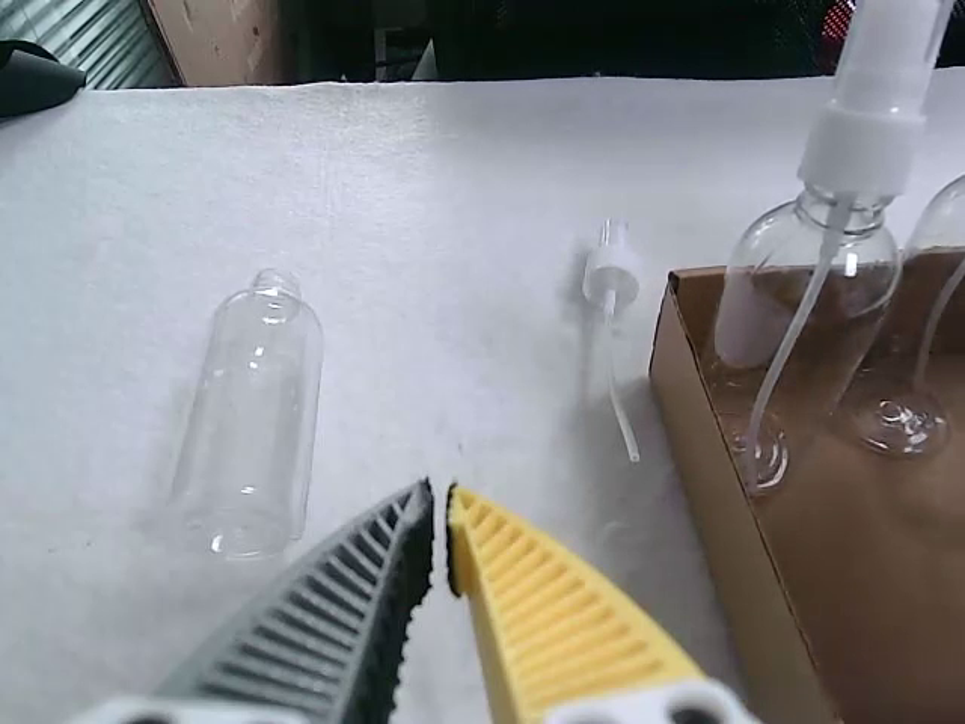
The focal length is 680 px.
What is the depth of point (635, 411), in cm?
25.4
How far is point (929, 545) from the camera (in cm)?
21.4
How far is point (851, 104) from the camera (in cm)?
14.5
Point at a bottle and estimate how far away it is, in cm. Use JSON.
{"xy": [811, 270], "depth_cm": 16.7}
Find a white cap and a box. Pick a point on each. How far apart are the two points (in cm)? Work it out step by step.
White cap: at (863, 142), depth ≈ 14.4 cm
Box: at (839, 566), depth ≈ 21.1 cm
Offset in the image plane ≈ 11.3 cm
Depth offset = 21.1 - 14.4 = 6.7 cm
Straight-line distance = √(offset in the image plane² + depth offset²) = √(11.3² + 6.7²) = 13.1 cm
